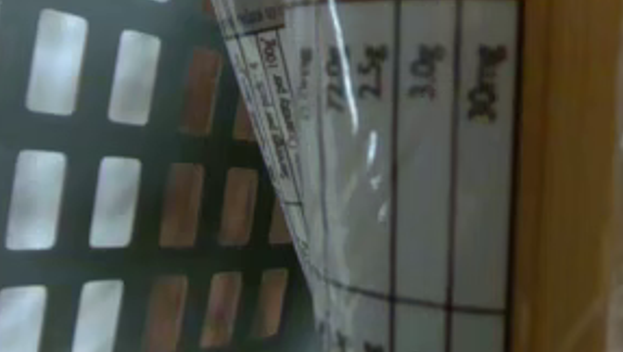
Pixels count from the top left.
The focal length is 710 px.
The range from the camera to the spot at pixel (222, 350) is 27.4 centimetres.
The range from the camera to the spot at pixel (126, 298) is 23.8 centimetres.
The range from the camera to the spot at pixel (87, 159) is 21.9 centimetres.
